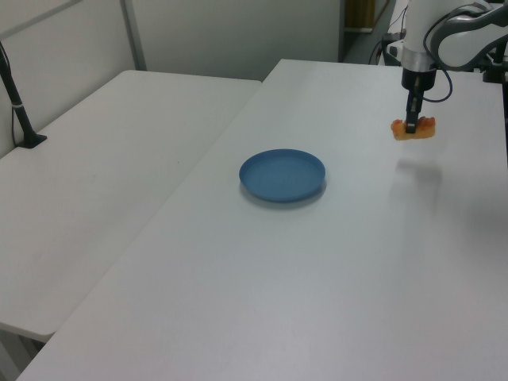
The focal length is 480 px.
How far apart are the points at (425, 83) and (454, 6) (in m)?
0.179
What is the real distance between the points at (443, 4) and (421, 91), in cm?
20.3
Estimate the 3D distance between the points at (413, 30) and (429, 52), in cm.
6.2
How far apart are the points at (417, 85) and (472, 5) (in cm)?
20.1
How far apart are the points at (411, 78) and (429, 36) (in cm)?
10.8
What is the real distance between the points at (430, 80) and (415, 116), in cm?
8.7
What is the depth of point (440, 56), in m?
0.951
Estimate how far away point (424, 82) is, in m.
1.103
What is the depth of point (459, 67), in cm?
94.6
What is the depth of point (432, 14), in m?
0.992
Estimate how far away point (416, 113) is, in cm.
112.7
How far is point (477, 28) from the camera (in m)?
0.895
